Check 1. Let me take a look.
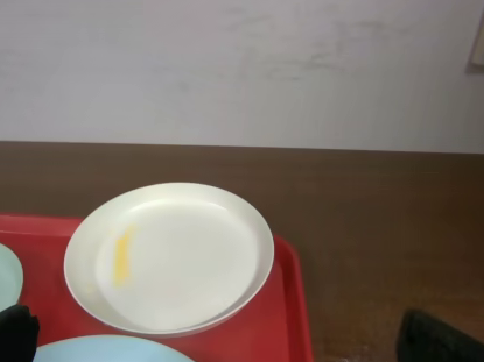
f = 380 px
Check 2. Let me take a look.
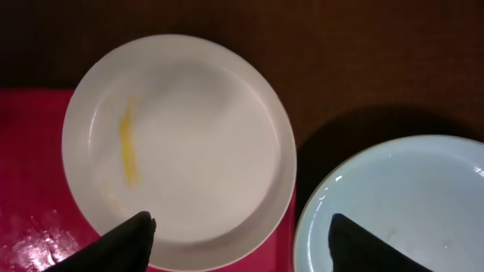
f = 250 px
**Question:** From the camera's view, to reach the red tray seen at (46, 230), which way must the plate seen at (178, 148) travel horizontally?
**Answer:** left

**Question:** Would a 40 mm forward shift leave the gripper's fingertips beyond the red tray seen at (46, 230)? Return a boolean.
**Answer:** False

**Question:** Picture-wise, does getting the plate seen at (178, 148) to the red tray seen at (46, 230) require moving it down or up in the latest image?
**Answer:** down

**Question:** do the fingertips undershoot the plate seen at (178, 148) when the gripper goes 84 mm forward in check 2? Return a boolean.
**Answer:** True

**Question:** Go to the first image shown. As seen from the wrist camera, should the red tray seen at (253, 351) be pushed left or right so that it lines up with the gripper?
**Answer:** left

